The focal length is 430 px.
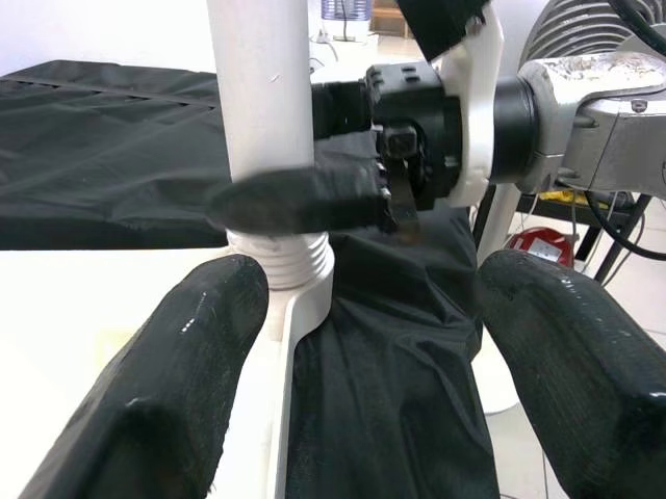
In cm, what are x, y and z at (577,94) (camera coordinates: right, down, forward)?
(9.3, -6.1, 16.5)

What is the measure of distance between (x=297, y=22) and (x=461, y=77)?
0.221 feet

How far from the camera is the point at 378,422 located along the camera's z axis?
19.4 cm

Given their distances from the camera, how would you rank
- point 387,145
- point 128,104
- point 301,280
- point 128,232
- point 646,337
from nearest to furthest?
point 646,337
point 387,145
point 301,280
point 128,232
point 128,104

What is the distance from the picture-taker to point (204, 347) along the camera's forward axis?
0.07m

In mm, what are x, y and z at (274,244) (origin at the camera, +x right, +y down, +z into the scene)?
(-31, -2, 197)

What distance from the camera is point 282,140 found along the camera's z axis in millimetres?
177

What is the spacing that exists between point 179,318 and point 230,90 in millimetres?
134

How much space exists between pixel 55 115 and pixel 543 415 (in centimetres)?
53.9

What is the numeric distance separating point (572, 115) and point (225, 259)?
0.15 m

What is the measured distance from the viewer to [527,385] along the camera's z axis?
0.08 meters

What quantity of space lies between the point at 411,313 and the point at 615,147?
0.13 m

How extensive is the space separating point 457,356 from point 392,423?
5.4 cm

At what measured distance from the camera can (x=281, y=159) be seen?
0.593ft

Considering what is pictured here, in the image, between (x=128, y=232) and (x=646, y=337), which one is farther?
(x=128, y=232)

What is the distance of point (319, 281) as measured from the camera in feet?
0.75

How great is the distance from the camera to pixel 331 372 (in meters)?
0.22

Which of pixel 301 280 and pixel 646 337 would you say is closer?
pixel 646 337

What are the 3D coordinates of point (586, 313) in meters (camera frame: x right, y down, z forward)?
(0.039, 0.010, 0.068)

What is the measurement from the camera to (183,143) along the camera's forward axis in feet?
1.31

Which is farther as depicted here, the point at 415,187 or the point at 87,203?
the point at 87,203

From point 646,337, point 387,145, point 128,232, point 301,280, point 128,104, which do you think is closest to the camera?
point 646,337

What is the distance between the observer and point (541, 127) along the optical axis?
17.3 cm
